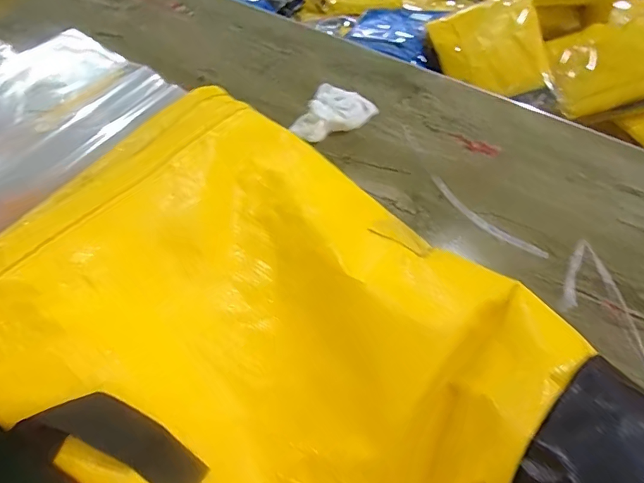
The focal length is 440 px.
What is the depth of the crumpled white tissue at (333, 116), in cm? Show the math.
Edge pixels: (349, 91), (310, 143)
Actual size ≈ 8.7 cm
Size in pixels = sqrt((349 - 310)^2 + (143 - 91)^2) = 65 px
Distance from the camera = focal length * actual size / size in pixels = 440 * 8.7 / 65 = 58.9 cm
